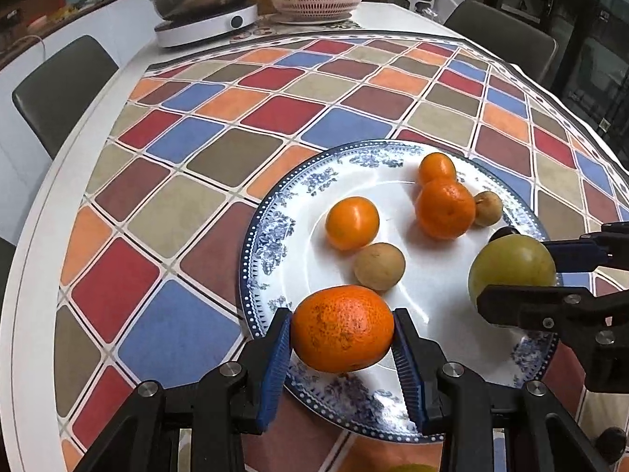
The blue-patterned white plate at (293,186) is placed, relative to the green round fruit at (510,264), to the left in this shot.
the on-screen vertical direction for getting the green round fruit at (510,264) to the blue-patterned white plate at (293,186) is up
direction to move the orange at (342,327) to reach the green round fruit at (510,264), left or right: right
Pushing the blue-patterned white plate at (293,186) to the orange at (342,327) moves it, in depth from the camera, closer
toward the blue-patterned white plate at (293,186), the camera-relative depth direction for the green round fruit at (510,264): farther
